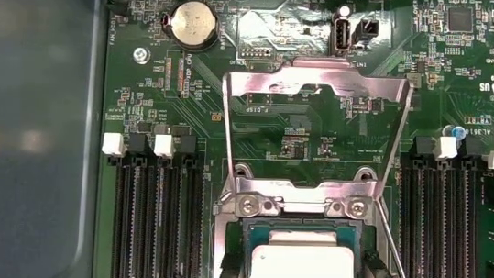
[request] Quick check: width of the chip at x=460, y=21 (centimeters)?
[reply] ~1.1cm
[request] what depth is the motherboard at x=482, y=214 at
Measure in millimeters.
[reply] ~153mm
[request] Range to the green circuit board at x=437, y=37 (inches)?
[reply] ~6.6in
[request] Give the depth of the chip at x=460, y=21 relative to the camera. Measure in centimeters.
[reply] ~16.9cm
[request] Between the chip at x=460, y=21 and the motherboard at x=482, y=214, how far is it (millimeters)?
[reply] ~87mm
